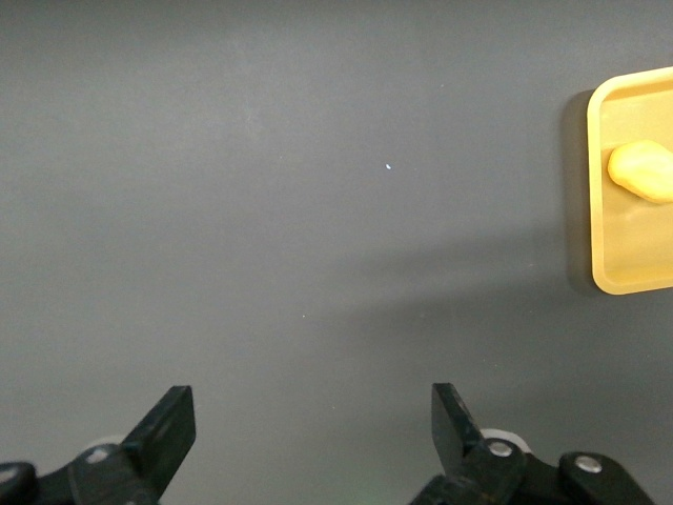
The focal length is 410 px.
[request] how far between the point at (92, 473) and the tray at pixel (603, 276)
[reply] 22.5 inches.
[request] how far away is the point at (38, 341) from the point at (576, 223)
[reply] 29.6 inches.
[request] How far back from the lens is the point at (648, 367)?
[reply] 22.5 inches.
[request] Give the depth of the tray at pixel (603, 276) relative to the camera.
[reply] 20.2 inches.
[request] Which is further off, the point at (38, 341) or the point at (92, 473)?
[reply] The point at (38, 341).
